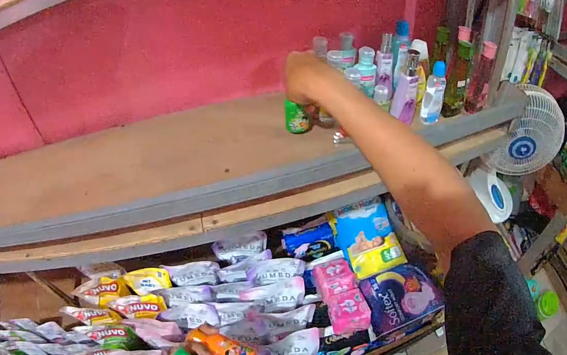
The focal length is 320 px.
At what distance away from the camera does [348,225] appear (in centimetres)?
73.0

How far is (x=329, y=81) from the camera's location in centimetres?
36.0

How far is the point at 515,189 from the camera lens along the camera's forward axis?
1.239 metres

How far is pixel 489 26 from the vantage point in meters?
0.548

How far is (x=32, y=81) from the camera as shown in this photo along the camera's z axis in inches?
17.74

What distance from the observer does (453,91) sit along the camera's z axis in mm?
561

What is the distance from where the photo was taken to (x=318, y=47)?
0.535 m

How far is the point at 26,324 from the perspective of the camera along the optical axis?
546 millimetres

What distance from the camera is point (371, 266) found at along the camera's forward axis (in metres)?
0.686
